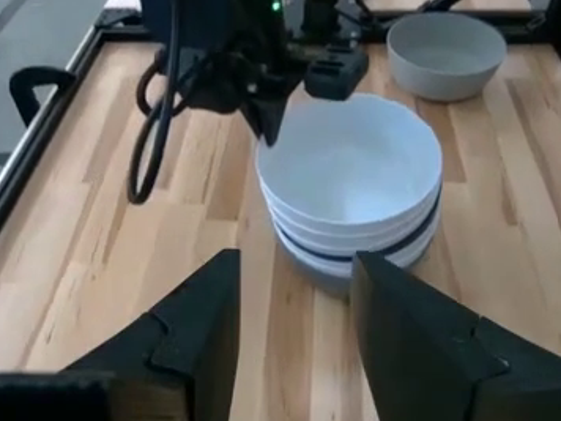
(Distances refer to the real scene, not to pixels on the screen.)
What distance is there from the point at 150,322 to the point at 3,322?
0.51 m

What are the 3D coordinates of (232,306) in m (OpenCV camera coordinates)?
(-0.008, 0.016, 0.087)

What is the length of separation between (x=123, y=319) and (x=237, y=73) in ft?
0.92

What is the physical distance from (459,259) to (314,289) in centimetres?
15.7

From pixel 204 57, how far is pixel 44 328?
329 mm

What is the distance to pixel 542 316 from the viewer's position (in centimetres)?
49.9

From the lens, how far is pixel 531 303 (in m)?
0.51

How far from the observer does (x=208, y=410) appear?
7.0 centimetres

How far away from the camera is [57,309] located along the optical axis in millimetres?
508

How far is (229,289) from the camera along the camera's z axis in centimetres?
8.6

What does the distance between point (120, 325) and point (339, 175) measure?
0.838ft

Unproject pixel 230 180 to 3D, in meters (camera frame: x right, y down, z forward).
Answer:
(-0.062, -0.037, 0.623)

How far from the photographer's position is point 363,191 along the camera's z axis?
17.69 inches

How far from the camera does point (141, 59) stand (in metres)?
0.80

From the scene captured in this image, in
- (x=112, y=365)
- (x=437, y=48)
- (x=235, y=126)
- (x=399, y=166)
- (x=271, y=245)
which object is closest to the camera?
(x=112, y=365)

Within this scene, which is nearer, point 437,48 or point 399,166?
point 399,166

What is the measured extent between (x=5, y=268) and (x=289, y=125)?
34.5 centimetres

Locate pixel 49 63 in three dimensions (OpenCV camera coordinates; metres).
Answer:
(-1.099, -0.696, 2.340)

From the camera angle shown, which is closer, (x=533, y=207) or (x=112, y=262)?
(x=112, y=262)

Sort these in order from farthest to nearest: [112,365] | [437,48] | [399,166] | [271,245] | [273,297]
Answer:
[437,48] > [271,245] > [273,297] > [399,166] > [112,365]

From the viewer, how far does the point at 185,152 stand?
65.6 cm

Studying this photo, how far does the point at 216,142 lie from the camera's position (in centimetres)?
66.7

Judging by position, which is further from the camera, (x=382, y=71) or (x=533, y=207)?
(x=382, y=71)
